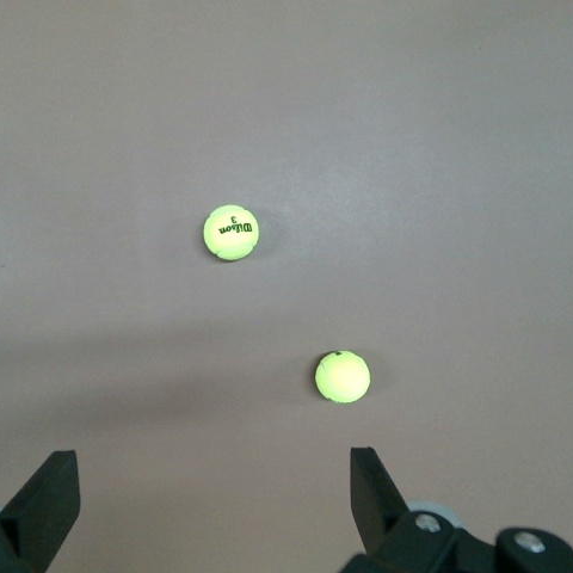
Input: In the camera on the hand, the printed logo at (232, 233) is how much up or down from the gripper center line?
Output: up by 8.0 centimeters
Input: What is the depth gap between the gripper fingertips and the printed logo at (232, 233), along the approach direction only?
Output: 40.1 centimeters
